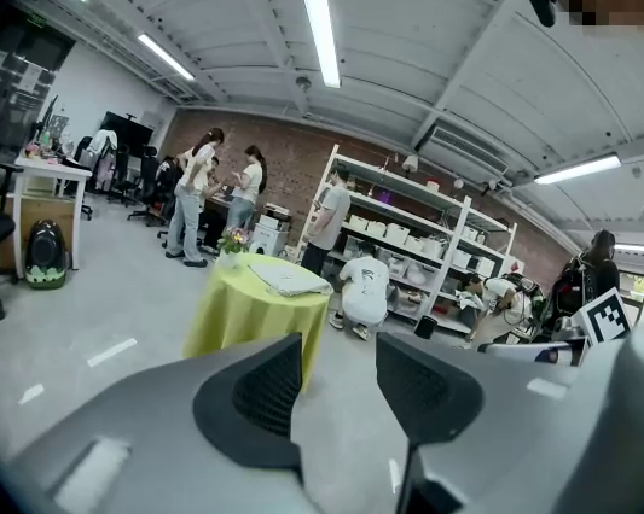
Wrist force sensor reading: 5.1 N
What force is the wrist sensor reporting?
5.1 N
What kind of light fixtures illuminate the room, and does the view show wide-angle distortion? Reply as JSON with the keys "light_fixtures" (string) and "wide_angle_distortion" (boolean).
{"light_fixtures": "long ceiling tube lights", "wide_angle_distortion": true}
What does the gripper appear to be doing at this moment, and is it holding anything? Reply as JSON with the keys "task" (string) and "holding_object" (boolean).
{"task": "no clear manipulation task; the empty gripper is facing a room where people are busy", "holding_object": false}
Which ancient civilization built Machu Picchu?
The Inca
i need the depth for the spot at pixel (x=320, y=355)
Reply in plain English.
The spot at pixel (x=320, y=355) sits 4.2 ft from the camera.
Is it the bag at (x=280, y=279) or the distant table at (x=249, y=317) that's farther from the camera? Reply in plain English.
Given the bag at (x=280, y=279) and the distant table at (x=249, y=317), the farther one from the lens is the bag.
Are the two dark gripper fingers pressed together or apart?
The two gripper fingers are apart, with a gap between them.
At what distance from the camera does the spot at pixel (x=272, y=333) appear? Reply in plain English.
The spot at pixel (x=272, y=333) lies at roughly 1.8 ft from the camera.
